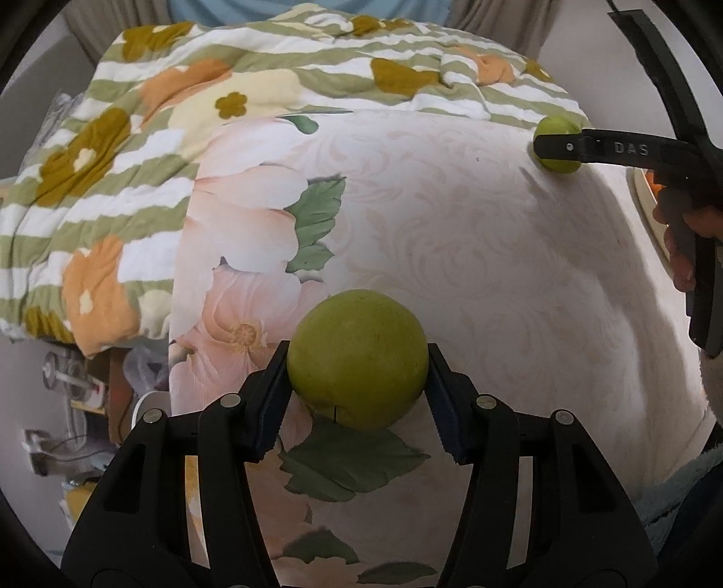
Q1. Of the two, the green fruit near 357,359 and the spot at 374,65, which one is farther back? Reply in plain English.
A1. The spot at 374,65 is the more distant one.

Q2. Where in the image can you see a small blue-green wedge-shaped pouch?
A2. No small blue-green wedge-shaped pouch in view, so I can't say.

